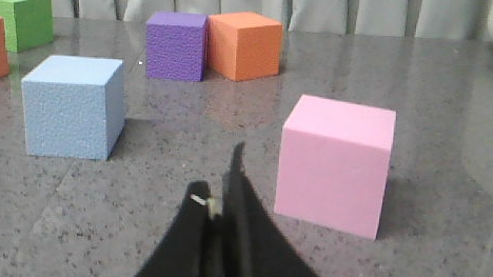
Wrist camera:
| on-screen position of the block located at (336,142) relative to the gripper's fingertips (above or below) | above |
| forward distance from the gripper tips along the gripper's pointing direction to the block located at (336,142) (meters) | 0.17 |
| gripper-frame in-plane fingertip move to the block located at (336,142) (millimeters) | right: 68; down: 69 |
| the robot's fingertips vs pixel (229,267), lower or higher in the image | higher |
